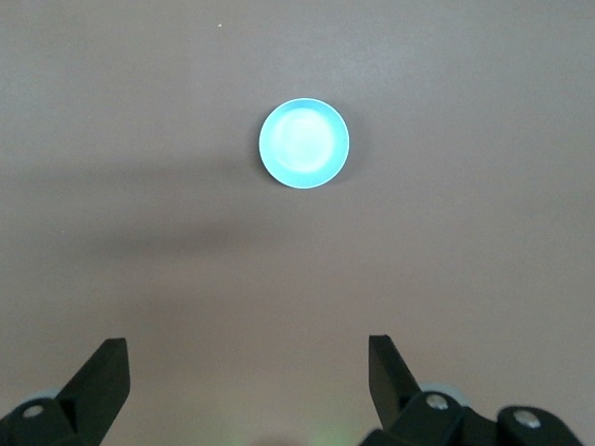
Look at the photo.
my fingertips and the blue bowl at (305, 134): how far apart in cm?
about 44.4 cm
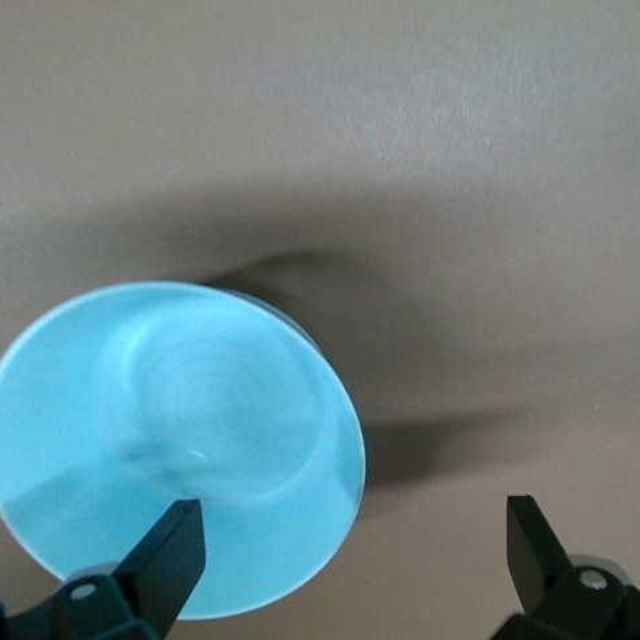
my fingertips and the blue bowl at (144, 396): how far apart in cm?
about 10.0 cm
